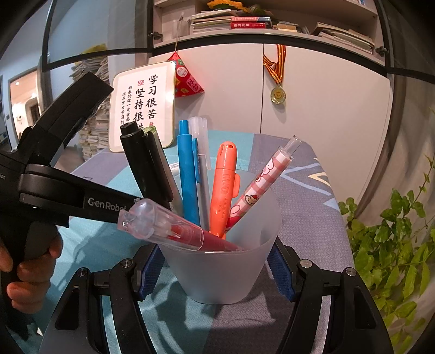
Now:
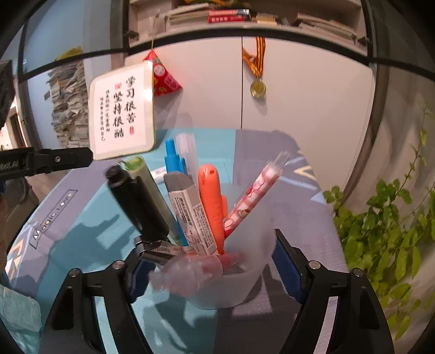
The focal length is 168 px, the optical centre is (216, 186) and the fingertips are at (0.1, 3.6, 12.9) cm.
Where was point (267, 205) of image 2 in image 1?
[278, 205]
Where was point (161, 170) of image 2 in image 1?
[176, 164]
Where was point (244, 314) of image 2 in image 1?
[242, 313]
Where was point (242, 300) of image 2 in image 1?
[243, 297]
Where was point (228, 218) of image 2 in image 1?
[235, 203]
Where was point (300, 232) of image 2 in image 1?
[311, 234]
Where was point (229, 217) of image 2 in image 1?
[236, 203]
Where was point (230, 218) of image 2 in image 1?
[237, 204]
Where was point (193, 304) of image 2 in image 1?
[194, 298]
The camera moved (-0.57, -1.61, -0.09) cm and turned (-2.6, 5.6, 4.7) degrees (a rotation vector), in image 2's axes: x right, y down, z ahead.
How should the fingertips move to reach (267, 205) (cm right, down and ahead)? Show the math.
Same point in image 1: (278, 205)
Lens distortion: small
Corrected for the turn = (278, 205) rotated by (2.6, -5.6, -4.7) degrees = (261, 193)
Parallax in y = 193 - 205 = -12 px
Pixels from centre = 193 - 186 = 7 px
Depth = (focal length · move down - pixels from centre · move ahead) / parallax = (168 · (-1.61) - 7 · (-0.09)) / (-12) = (-270.48 - (-0.63)) / (-12) = -269.85 / (-12) = 22.5 cm
Right of the camera ≈ 7.0 cm
Down from the camera ≈ 2.7 cm
Offset = (right, down, depth) - fingertips = (7.0, 2.7, 22.5) - (0.1, 3.6, 12.9) = (6.9, -0.9, 9.6) cm
If I closed now, would that point be between the fingertips? no
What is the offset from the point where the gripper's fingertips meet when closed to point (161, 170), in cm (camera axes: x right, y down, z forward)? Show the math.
Same point in image 1: (176, 164)
Lens distortion: small
Corrected for the turn = (176, 164) rotated by (2.6, -5.6, -4.7) degrees = (156, 160)
Parallax in y = 160 - 170 = -10 px
Pixels from centre = 160 - 186 = -26 px
Depth = (focal length · move down - pixels from centre · move ahead) / parallax = (168 · (-1.61) - (-26) · (-0.09)) / (-10) = (-270.48 - 2.34) / (-10) = -272.82 / (-10) = 27.3 cm
Right of the camera ≈ -9.2 cm
Down from the camera ≈ -2.6 cm
Offset = (right, down, depth) - fingertips = (-9.2, -2.6, 27.3) - (0.1, 3.6, 12.9) = (-9.3, -6.2, 14.4) cm
If I closed now, would that point be between the fingertips? no
